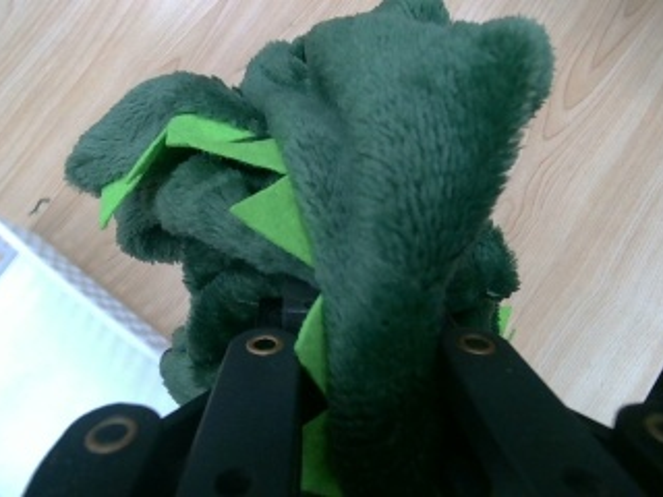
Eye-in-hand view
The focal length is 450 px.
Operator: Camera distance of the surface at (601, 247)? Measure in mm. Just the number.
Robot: 310
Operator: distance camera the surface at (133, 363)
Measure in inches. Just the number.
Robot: 12
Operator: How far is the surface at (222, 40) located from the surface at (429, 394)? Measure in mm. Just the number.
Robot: 357
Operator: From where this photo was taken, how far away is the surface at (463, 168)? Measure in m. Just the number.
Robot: 0.07
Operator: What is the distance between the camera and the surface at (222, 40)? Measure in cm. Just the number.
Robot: 36
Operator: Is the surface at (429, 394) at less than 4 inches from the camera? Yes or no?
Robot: Yes
